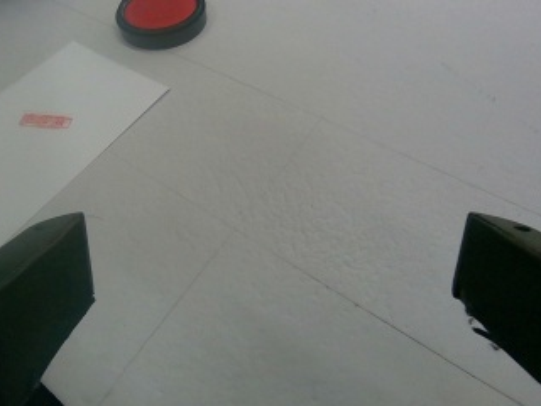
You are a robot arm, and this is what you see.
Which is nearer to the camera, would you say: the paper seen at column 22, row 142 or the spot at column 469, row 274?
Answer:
spot at column 469, row 274
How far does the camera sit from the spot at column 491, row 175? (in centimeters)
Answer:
21.0
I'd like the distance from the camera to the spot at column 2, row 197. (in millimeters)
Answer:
199
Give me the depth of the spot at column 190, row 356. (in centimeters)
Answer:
15.9
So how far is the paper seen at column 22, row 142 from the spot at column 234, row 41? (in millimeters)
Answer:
161
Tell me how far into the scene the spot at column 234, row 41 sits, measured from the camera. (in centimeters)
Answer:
26.9
